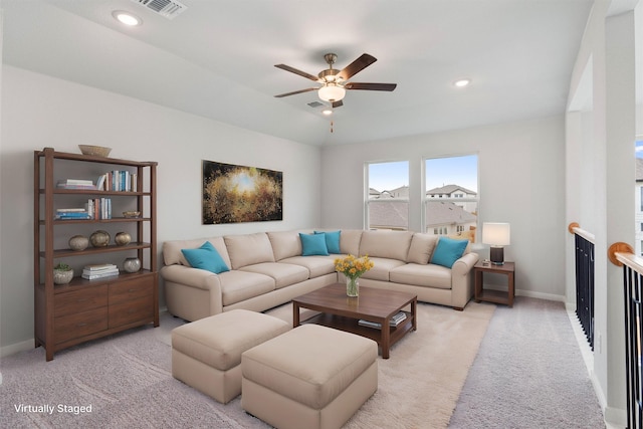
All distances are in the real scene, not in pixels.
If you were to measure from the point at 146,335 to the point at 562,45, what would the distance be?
480cm

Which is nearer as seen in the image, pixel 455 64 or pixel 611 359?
pixel 611 359

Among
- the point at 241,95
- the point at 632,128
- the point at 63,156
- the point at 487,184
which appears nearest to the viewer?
the point at 632,128

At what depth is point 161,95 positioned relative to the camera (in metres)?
3.83

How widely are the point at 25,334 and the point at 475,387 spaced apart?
3.90 m

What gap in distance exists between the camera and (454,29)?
2666mm

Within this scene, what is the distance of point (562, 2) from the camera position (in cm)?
230

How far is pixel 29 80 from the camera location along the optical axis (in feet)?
9.84

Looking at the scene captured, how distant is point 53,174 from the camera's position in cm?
309

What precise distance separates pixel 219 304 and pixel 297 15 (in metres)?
2.75

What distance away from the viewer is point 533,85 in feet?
12.5

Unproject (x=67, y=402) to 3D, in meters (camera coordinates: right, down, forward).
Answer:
(-1.71, 1.26, 2.20)

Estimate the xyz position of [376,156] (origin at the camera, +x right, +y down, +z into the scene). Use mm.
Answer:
(1024, -1090, 6117)

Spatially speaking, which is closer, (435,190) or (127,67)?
(127,67)

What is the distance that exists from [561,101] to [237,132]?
4.41 meters

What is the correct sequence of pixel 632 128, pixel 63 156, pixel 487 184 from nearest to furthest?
pixel 632 128, pixel 63 156, pixel 487 184

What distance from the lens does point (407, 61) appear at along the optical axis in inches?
128

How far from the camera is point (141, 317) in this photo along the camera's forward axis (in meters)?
3.41

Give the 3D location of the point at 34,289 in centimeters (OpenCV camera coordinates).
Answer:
(-266, 70, 304)

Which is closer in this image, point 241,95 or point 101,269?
point 101,269

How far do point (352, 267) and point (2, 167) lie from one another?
130 inches

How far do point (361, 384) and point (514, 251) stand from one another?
3.81 meters

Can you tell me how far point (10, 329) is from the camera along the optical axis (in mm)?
2928
